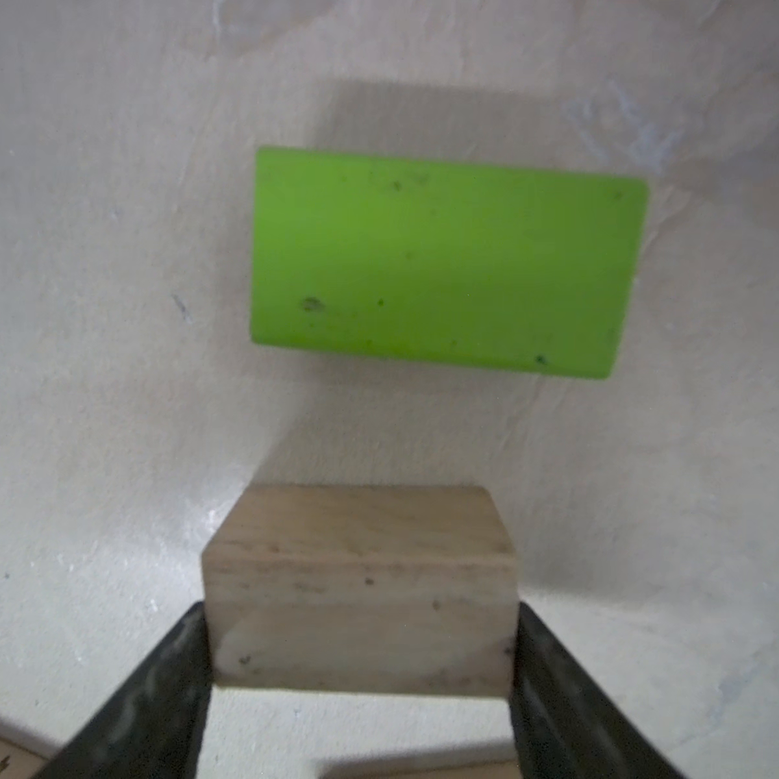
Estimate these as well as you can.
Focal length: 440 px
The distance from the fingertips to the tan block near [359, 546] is 2.3 centimeters.
